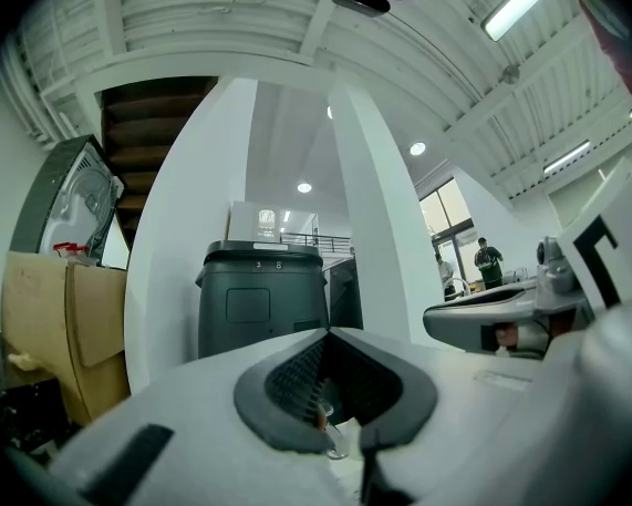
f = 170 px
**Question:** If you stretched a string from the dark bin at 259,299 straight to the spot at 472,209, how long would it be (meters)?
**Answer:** 6.05

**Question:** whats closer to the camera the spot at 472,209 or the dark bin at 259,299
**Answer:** dark bin at 259,299

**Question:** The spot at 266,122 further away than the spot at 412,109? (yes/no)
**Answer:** yes

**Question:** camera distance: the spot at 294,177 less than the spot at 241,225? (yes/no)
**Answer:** no

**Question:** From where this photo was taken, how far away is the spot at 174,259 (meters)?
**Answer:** 0.59

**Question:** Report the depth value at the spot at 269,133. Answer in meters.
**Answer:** 4.07

